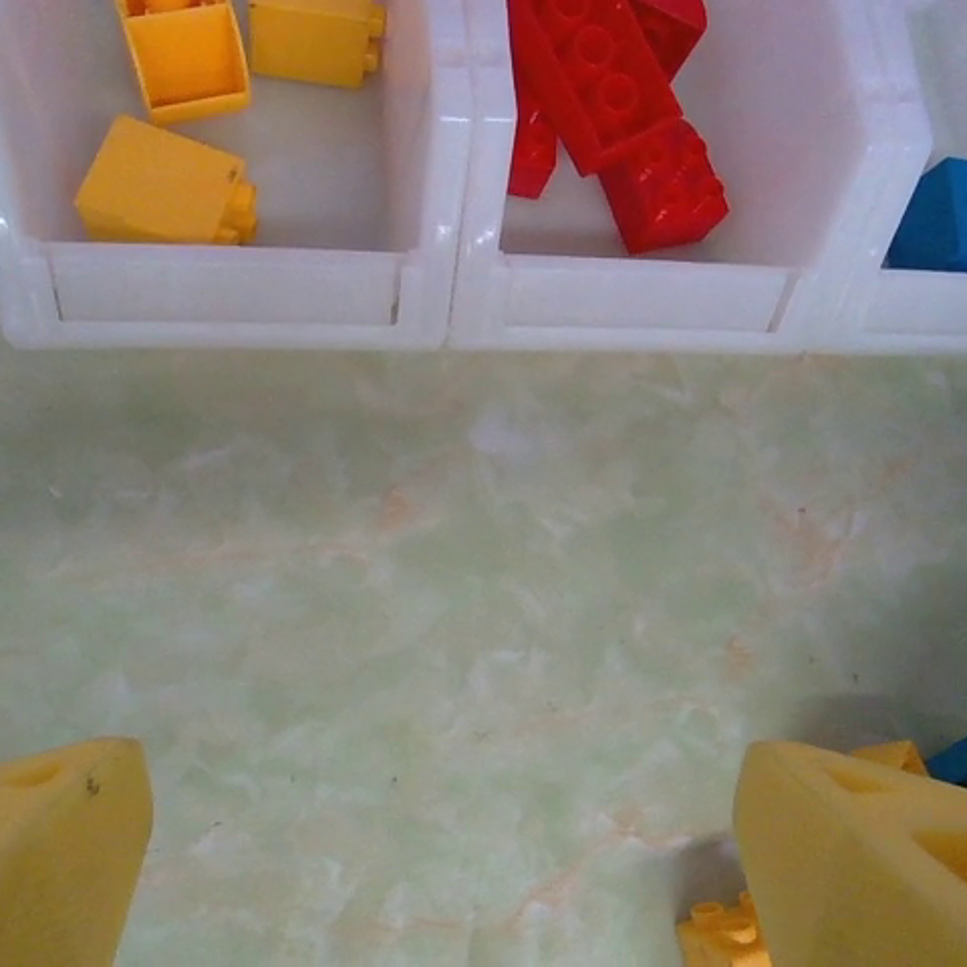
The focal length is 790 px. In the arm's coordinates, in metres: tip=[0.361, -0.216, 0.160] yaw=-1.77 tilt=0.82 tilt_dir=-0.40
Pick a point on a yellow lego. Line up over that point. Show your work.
Yellow lego: pixel (158, 186)
Going straight down, the gripper lands at: (342, 721)
Error right in the picture: about -0.063 m
Error up in the picture: about 0.143 m
Picture right, in the arm's axes = (cos(yaw), sin(yaw)) = (cos(-1.77), sin(-1.77)) = (-0.198, -0.980)
Picture up, in the arm's axes = (-sin(yaw), cos(yaw)) = (0.980, -0.198)
Move = error right * picture right + error up * picture up = -0.063 * (-0.198, -0.980) + 0.143 * (0.980, -0.198) = (0.153, 0.033) m
New position = tip + move = (0.361, -0.216) + (0.153, 0.033) = (0.514, -0.183) m
Length of the move = sqrt(0.153^2 + 0.033^2) = 0.157 m
Lined up to begin with (within 0.02 m)? 0.157 >= 0.02, so no
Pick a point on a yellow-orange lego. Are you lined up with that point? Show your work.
Yellow-orange lego: pixel (184, 41)
Going straight down, the gripper lands at: (342, 721)
Error right in the picture: about -0.060 m
Error up in the picture: about 0.190 m
Picture right, in the arm's axes = (cos(yaw), sin(yaw)) = (cos(-1.77), sin(-1.77)) = (-0.198, -0.980)
Picture up, in the arm's axes = (-sin(yaw), cos(yaw)) = (0.980, -0.198)
Move = error right * picture right + error up * picture up = -0.060 * (-0.198, -0.980) + 0.190 * (0.980, -0.198) = (0.198, 0.021) m
New position = tip + move = (0.361, -0.216) + (0.198, 0.021) = (0.559, -0.195) m
Length of the move = sqrt(0.198^2 + 0.021^2) = 0.199 m
Lined up (within 0.02 m)? 0.199 >= 0.02, so no
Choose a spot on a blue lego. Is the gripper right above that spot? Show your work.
Blue lego: pixel (963, 222)
Going straight down, the gripper lands at: (342, 721)
Error right in the picture: about 0.206 m
Error up in the picture: about 0.169 m
Picture right, in the arm's axes = (cos(yaw), sin(yaw)) = (cos(-1.77), sin(-1.77)) = (-0.198, -0.980)
Picture up, in the arm's axes = (-sin(yaw), cos(yaw)) = (0.980, -0.198)
Move = error right * picture right + error up * picture up = 0.206 * (-0.198, -0.980) + 0.169 * (0.980, -0.198) = (0.125, -0.235) m
New position = tip + move = (0.361, -0.216) + (0.125, -0.235) = (0.486, -0.451) m
Length of the move = sqrt(0.125^2 + (-0.235)^2) = 0.266 m
Lined up (within 0.02 m)? 0.266 >= 0.02, so no
